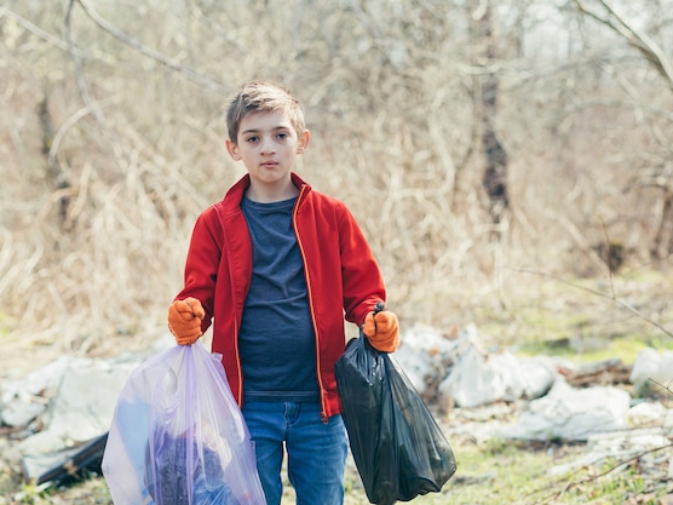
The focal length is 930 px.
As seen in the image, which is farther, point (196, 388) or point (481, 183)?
point (481, 183)

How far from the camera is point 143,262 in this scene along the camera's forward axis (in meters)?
8.15

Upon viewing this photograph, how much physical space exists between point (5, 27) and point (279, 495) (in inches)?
314

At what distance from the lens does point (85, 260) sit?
815cm

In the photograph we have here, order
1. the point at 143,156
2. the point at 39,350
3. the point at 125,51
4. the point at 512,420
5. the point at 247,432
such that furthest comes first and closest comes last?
the point at 125,51 > the point at 143,156 > the point at 39,350 > the point at 512,420 > the point at 247,432

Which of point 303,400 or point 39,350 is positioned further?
point 39,350

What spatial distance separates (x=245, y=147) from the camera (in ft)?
8.83

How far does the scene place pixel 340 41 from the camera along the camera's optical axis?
10484mm

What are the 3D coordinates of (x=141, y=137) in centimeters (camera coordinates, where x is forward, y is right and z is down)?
(956, -202, -119)

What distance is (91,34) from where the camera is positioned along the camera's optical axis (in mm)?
10796

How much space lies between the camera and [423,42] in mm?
10258

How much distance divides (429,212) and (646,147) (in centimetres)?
343

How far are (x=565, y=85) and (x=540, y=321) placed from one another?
3260mm

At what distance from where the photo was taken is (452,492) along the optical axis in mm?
4004

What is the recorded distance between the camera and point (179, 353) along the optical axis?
2666mm

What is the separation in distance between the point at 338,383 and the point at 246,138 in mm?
752

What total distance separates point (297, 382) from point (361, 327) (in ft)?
0.79

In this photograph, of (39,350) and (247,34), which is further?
(247,34)

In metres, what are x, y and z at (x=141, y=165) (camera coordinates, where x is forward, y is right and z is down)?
(8.01, -1.69, -0.75)

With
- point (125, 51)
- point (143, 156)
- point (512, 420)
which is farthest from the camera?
point (125, 51)

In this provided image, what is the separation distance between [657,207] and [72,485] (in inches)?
299

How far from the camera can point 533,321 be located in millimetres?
7967

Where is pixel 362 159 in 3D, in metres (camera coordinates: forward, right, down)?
(8.52, 0.24, -0.86)
